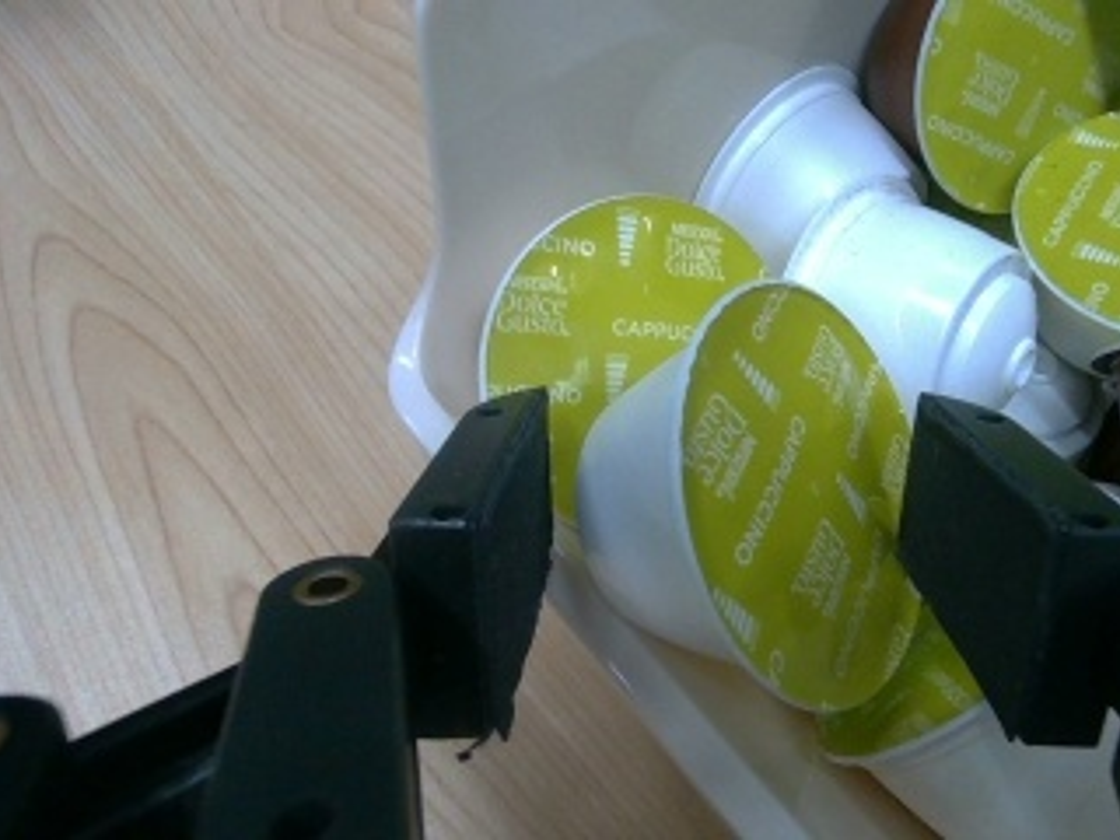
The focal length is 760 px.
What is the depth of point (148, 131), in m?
0.223
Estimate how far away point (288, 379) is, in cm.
18.2
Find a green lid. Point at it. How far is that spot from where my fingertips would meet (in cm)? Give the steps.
Where the fingertips would meet: pixel (713, 463), depth ≈ 11.2 cm
Green lid: pixel (796, 428), depth ≈ 8.5 cm
Ahead = object depth − fingertip depth = 8.5 − 11.2 = -2.7 cm
Right of the fingertips ≈ 0.7 cm
Down from the fingertips ≈ -0.5 cm
Straight-line distance = √(ahead² + right² + down²) = √((-2.7)² + 0.7² + (-0.5)²) = 2.8 cm
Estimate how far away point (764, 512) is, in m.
0.080
